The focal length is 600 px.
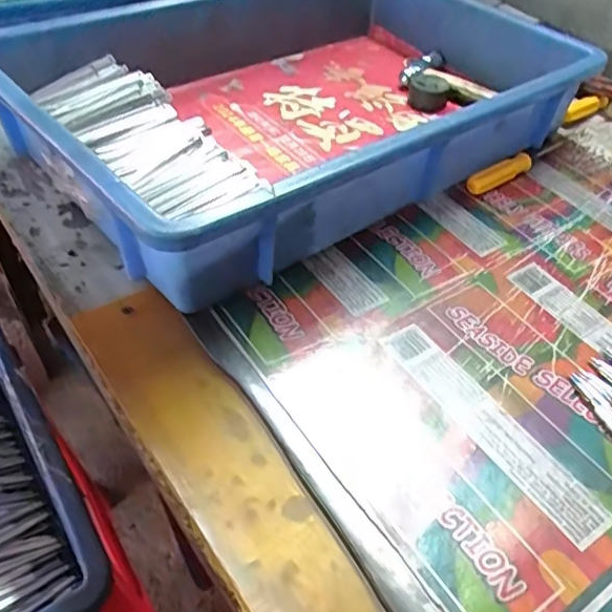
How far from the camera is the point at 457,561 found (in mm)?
266

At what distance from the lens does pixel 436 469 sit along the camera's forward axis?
0.30 m

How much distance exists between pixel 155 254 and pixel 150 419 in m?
0.09

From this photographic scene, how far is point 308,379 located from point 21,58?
0.33 meters

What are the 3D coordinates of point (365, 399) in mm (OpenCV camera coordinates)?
(33, 51, 328)

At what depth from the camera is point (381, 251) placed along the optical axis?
1.368 ft

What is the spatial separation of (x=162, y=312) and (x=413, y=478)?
17.1 cm

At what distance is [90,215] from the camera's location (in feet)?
1.34

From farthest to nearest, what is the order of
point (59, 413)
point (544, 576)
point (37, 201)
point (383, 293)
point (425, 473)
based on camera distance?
point (59, 413) > point (37, 201) > point (383, 293) > point (425, 473) > point (544, 576)

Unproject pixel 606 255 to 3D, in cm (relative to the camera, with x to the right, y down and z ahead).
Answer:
(22.0, -3.7, 43.1)

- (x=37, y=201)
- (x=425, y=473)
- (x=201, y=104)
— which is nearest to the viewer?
(x=425, y=473)

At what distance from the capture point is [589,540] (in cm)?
28.2

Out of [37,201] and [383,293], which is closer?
[383,293]

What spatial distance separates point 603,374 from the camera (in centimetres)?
35.0

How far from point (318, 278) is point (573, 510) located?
7.79 inches

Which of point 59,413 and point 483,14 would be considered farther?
point 59,413

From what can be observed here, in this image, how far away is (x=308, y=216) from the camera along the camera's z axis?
1.193 ft

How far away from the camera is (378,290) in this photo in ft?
1.29

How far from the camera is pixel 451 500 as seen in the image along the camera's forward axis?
11.36 inches

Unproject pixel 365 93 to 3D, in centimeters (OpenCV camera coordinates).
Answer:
(5.8, -20.2, 57.5)

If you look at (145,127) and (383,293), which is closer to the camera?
(383,293)

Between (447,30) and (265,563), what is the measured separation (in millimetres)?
514

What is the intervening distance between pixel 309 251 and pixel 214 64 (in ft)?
0.91
